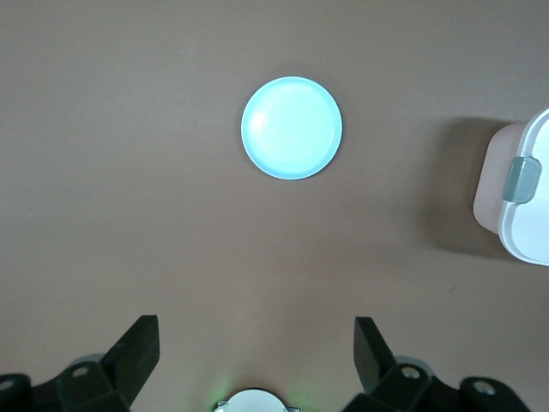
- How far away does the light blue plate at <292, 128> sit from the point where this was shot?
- Approximately 62.4 cm.
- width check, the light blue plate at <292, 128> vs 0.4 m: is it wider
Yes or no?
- No
